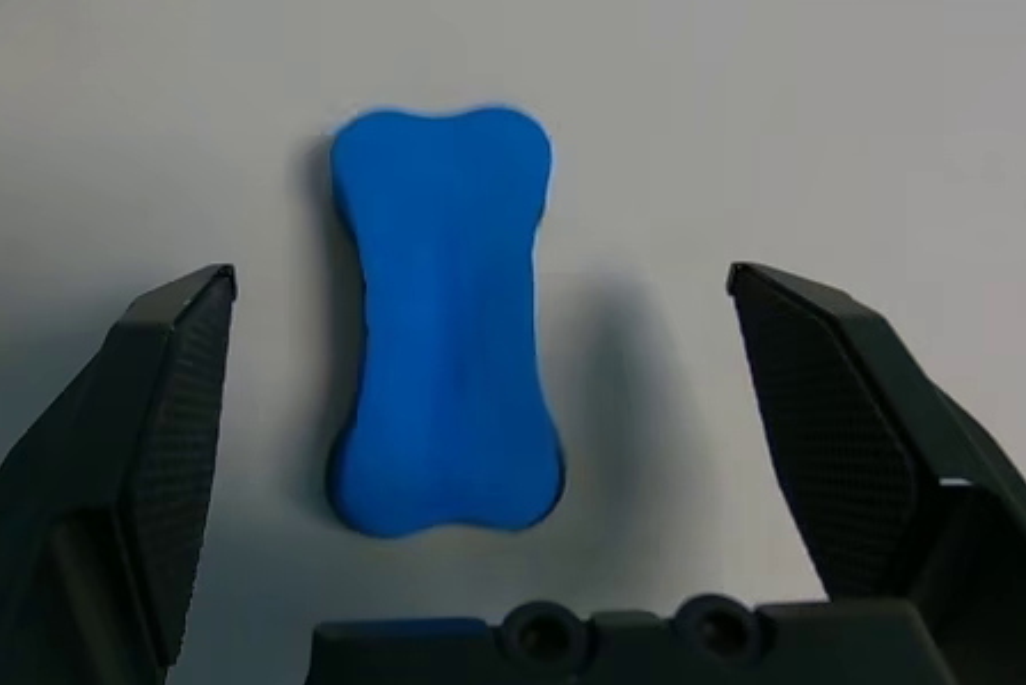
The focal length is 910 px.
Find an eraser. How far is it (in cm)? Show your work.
Position in the image: (447, 321)
Edge pixels: (433, 115), (448, 525)
Apparent size = √((448 − 433)² + (525 − 115)²) = 410 px
Physical size ≈ 7.2 cm
Depth = focal length × physical size ÷ apparent size = 910 × 7.2 ÷ 410 = 16.0 cm
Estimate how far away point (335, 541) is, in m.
0.157
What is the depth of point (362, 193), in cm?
16.1
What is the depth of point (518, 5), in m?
0.185
